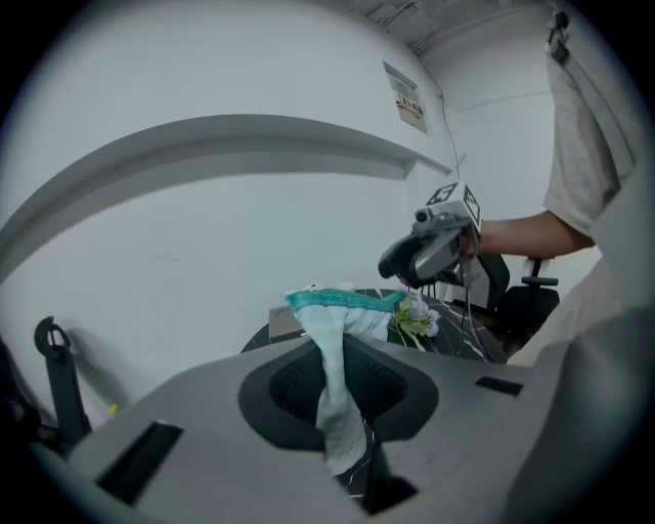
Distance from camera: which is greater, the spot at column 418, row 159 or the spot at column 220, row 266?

The spot at column 418, row 159.

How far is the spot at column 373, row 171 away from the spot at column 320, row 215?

45.1 cm.

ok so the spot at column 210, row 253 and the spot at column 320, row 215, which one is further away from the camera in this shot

The spot at column 320, row 215.

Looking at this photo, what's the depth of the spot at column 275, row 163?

56.3 cm.

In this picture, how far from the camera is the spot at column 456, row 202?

16.5 cm.

